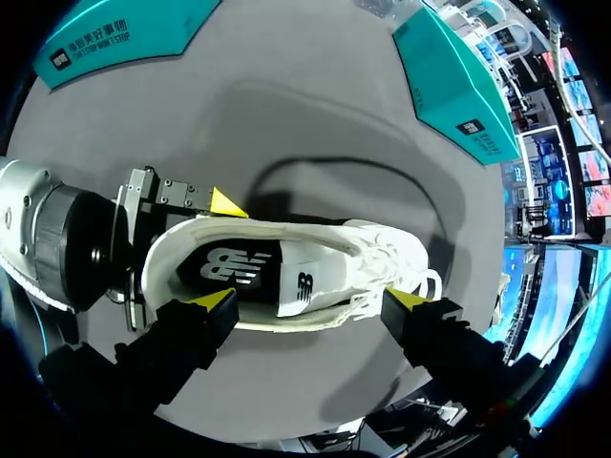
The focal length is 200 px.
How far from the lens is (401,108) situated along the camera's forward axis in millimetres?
296

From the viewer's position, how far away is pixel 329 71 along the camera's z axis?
247 mm

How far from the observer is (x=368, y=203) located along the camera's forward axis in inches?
10.11

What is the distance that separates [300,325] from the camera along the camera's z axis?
0.400 ft

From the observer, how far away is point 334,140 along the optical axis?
243 mm

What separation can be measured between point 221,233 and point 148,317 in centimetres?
16.6

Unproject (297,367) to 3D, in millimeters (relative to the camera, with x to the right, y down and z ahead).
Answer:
(-16, 195, 213)

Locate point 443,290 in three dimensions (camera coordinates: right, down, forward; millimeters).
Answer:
(269, 143, 323)

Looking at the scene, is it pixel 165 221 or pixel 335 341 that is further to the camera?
pixel 335 341

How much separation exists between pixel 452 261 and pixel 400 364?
0.23m

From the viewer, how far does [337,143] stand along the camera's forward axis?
0.802 ft

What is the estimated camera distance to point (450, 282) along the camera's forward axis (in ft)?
1.09

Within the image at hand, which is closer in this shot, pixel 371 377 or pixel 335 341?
pixel 335 341

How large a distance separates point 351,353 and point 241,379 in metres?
0.16

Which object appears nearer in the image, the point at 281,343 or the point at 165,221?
the point at 165,221

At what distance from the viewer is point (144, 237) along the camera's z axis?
0.16 meters

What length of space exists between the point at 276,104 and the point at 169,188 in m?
0.16
